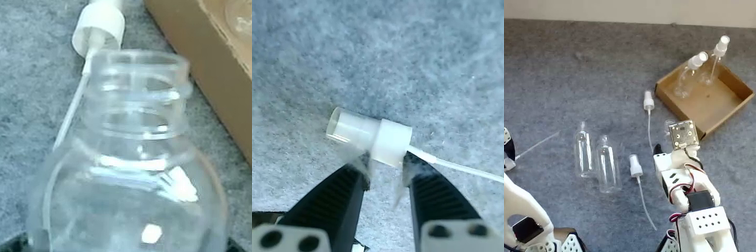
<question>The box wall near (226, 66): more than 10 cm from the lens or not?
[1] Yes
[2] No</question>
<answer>[1] Yes</answer>
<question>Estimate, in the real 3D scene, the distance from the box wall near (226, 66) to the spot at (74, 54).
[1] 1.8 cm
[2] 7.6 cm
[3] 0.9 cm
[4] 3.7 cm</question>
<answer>[2] 7.6 cm</answer>
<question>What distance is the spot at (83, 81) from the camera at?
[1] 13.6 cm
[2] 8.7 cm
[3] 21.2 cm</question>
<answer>[3] 21.2 cm</answer>
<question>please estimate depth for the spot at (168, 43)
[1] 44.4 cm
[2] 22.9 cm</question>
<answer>[2] 22.9 cm</answer>
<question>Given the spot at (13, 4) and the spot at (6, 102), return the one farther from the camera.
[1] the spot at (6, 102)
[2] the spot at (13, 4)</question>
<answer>[2] the spot at (13, 4)</answer>
